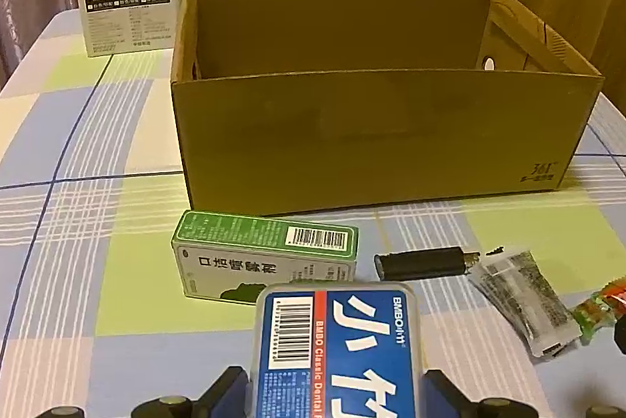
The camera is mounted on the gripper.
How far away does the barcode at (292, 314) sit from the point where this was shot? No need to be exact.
The camera is 16 centimeters from the barcode at (292, 314).
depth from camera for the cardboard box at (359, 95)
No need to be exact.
It's roughly 32 centimeters from the lens.
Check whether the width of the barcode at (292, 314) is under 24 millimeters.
yes
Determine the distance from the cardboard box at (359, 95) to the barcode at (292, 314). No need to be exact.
Close to 21 centimeters.
